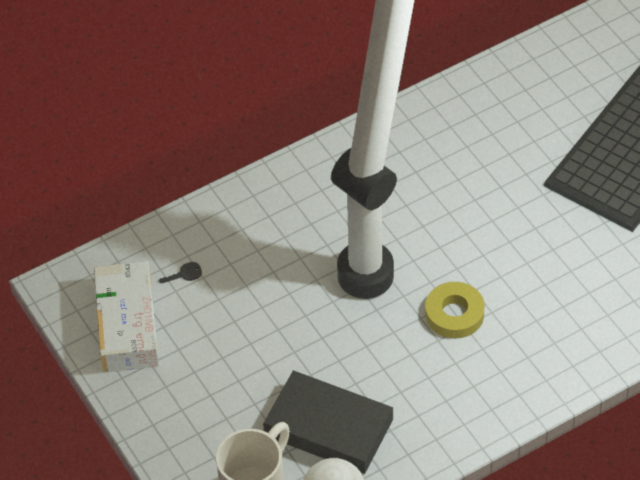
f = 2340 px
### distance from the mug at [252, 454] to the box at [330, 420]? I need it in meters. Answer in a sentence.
It's about 0.1 m.

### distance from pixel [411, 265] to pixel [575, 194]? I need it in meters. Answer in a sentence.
It's about 0.2 m.

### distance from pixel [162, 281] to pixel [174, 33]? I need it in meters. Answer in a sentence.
It's about 1.3 m.

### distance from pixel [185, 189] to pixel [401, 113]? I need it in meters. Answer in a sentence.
It's about 1.0 m.

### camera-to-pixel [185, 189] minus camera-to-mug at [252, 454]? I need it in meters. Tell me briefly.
About 1.3 m further away.

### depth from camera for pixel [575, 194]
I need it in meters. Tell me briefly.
2.9 m.

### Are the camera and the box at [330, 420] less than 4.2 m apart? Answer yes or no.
Yes

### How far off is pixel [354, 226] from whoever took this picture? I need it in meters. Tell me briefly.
Roughly 2.8 m from the viewpoint.

